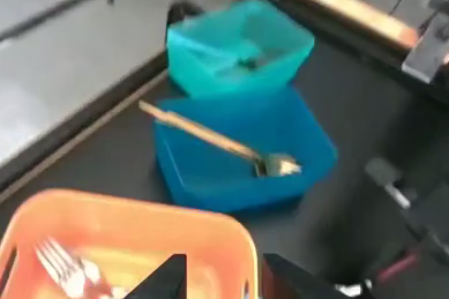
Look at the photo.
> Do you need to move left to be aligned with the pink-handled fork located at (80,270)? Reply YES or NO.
YES
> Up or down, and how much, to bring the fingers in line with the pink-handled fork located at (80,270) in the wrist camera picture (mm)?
124 mm down
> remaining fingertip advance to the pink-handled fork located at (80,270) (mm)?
212 mm
